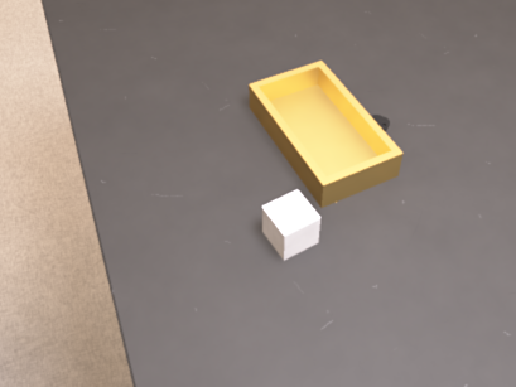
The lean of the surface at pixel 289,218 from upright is 90 degrees.
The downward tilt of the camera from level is 51 degrees.
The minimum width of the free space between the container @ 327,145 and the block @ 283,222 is 2.5 cm.
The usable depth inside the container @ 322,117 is 2.6 cm.
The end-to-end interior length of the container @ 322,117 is 14.4 cm.
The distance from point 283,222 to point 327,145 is 13.5 cm.
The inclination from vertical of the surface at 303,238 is 0 degrees.
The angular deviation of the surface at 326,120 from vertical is 90 degrees.
